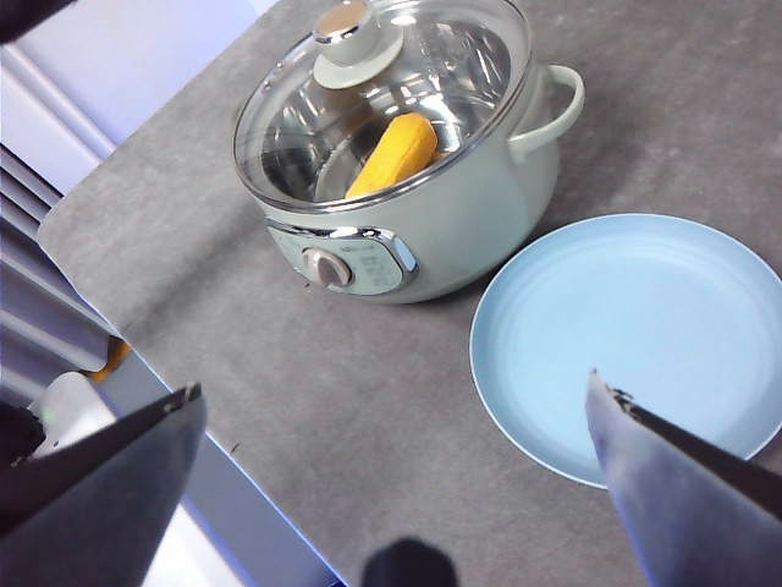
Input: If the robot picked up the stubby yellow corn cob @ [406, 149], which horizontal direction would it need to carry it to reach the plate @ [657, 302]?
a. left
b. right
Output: b. right
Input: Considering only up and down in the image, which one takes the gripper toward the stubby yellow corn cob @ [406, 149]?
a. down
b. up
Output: b. up
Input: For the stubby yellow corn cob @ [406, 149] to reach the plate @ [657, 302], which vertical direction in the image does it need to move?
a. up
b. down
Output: b. down
